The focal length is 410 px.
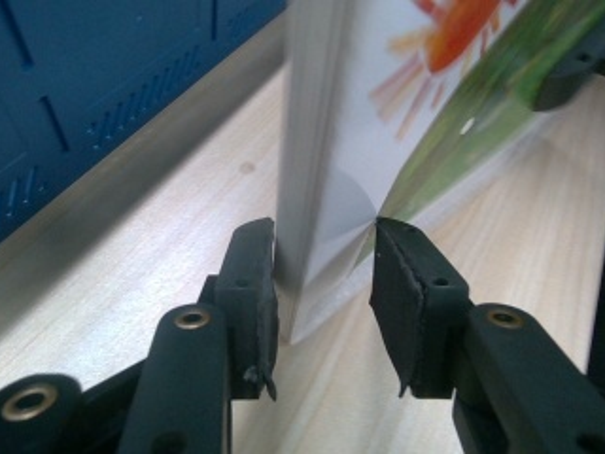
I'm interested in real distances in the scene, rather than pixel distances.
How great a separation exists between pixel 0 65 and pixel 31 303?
2.83 inches

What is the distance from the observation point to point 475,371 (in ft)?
0.216

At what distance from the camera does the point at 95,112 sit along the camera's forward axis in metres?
0.139

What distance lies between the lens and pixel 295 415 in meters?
0.128

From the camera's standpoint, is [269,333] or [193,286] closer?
[269,333]

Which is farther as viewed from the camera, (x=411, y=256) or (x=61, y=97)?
(x=61, y=97)

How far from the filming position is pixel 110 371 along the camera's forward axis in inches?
4.83

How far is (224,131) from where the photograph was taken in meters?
0.177

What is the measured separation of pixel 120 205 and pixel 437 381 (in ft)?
0.407

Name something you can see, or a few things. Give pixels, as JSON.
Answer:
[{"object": "book", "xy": [339, 142]}]

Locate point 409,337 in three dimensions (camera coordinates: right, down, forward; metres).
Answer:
(0.019, 0.020, 0.076)

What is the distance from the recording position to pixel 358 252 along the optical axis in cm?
12.1

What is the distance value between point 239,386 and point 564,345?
0.145 meters

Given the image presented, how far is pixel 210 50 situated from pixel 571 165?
0.623ft

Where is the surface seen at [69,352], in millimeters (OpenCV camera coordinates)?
(-72, 39, 123)

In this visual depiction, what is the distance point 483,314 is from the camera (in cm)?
6.9

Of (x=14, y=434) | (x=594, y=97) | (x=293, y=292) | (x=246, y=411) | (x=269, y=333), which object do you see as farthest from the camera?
(x=594, y=97)

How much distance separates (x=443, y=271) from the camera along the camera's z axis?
7.8 cm
